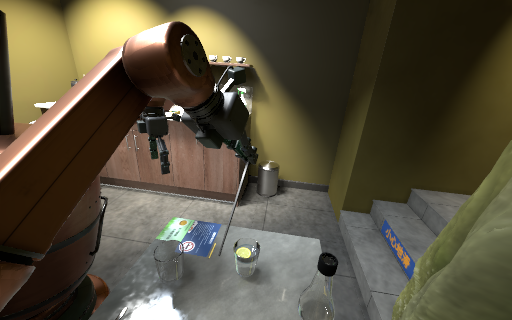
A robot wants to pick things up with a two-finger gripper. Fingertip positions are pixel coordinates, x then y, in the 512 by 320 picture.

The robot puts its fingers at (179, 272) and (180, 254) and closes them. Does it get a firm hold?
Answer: Yes

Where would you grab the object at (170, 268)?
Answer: [[153, 265], [185, 264]]

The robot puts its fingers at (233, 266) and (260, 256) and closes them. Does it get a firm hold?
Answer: Yes

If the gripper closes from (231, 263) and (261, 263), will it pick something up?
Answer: Yes

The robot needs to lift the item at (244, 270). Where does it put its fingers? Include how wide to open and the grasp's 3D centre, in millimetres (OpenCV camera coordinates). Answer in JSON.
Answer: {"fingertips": [[231, 263], [261, 264]], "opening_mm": 85, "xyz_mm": [-27, 302, 606]}

